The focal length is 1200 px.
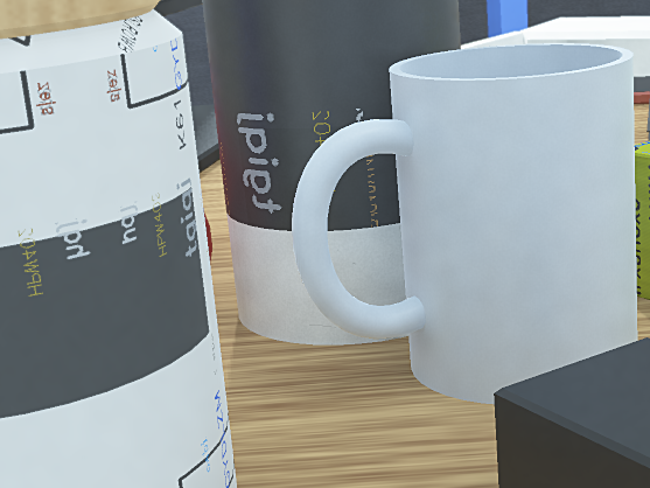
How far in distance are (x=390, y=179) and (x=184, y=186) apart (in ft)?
0.508

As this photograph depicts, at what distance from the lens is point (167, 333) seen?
0.238 meters

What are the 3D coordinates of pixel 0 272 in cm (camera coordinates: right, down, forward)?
(-5.7, 0.5, 21.5)

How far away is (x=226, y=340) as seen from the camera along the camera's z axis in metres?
0.418

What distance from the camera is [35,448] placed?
0.224m

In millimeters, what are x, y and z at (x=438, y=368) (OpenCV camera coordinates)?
(34, 37, 355)

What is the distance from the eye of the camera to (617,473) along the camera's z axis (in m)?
0.238

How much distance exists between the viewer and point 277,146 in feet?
1.279

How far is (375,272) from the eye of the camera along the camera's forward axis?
39.7cm

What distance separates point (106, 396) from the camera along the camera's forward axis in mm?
229

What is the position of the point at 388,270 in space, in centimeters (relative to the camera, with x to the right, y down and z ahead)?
(2.1, 0.9, 39.7)

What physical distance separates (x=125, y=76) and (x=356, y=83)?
6.47 inches

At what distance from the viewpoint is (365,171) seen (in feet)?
1.269

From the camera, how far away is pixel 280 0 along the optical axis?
374mm
